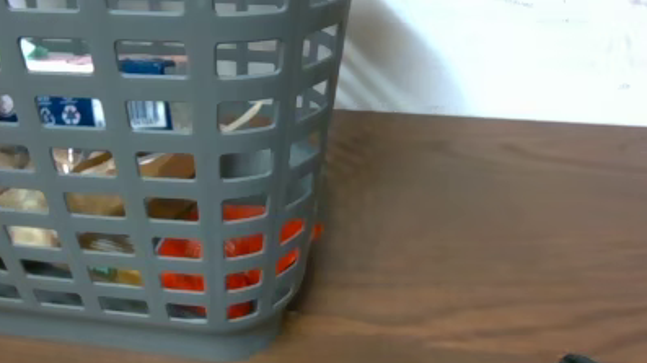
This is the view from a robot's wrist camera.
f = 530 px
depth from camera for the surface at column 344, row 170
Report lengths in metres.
0.506 m

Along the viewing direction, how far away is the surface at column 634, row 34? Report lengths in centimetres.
57.7 cm

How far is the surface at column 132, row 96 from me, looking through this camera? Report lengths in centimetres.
19.1 cm

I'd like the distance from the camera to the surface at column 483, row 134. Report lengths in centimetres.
58.6 cm

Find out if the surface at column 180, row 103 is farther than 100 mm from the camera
yep

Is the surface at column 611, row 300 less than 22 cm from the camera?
nope

